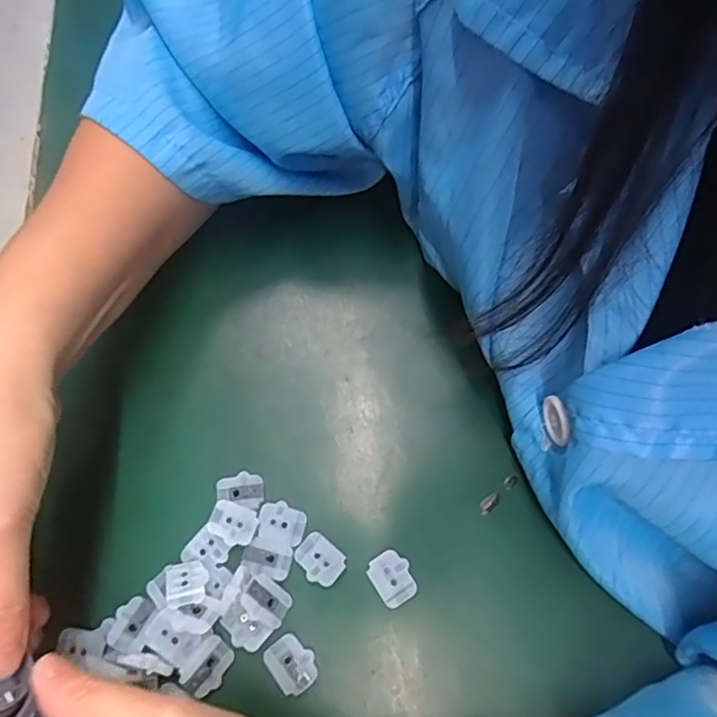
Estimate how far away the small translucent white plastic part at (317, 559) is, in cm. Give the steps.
Edges: (300, 544), (338, 578)
Actual size: about 2.3 cm
Size in the image = sqrt((338 - 300)^2 + (578 - 544)^2) = 51 px
Focal length: about 580 px
Depth = focal length * actual size / size in the image = 580 * 2.3 / 51 = 26.2 cm
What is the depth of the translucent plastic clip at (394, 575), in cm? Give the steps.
Edges: (380, 554), (408, 600)
Actual size: about 2.4 cm
Size in the image = sqrt((408 - 380)^2 + (600 - 554)^2) = 54 px
Depth = focal length * actual size / size in the image = 580 * 2.4 / 54 = 25.8 cm
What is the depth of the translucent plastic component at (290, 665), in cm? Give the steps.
Edges: (277, 639), (308, 688)
Actual size: about 2.4 cm
Size in the image = sqrt((308 - 277)^2 + (688 - 639)^2) = 58 px
Depth = focal length * actual size / size in the image = 580 * 2.4 / 58 = 24.0 cm
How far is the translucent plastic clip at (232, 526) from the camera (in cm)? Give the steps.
Edges: (210, 515), (254, 533)
Actual size: about 2.1 cm
Size in the image = sqrt((254 - 210)^2 + (533 - 515)^2) = 48 px
Depth = focal length * actual size / size in the image = 580 * 2.1 / 48 = 25.4 cm
